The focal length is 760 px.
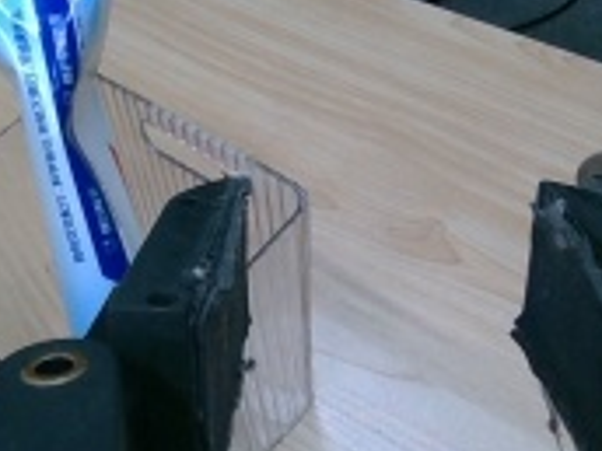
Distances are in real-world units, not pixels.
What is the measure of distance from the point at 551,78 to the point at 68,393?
0.41 metres

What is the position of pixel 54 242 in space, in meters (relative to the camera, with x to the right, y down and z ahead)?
(-0.076, 0.005, 0.238)

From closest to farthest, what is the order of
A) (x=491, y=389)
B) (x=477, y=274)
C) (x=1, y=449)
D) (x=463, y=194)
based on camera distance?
(x=1, y=449), (x=491, y=389), (x=477, y=274), (x=463, y=194)

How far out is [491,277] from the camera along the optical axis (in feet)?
1.11

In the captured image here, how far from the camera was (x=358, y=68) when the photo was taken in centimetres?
45.0

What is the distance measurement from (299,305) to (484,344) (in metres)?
0.11

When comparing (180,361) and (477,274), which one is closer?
(180,361)

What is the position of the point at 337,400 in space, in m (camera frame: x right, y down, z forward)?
(0.015, 0.070, 0.305)

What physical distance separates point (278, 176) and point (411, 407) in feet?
0.41

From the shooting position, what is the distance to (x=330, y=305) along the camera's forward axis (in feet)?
1.11

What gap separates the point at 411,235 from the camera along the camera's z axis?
1.181 feet

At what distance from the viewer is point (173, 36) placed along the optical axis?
48.6 cm

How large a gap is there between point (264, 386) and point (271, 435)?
0.04 m

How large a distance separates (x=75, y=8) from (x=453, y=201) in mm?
206

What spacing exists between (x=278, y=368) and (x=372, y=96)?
0.22 meters

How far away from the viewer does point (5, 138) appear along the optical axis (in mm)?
259

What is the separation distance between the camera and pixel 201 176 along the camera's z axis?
0.26 m

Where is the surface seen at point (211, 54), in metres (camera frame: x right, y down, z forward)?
(-0.054, -0.106, 0.470)

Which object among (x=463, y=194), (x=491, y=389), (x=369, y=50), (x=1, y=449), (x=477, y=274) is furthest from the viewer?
(x=369, y=50)

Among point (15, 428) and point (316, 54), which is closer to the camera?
point (15, 428)

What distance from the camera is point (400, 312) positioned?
331 millimetres

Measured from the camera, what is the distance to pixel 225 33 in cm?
48.4

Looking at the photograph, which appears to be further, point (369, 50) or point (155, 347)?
point (369, 50)
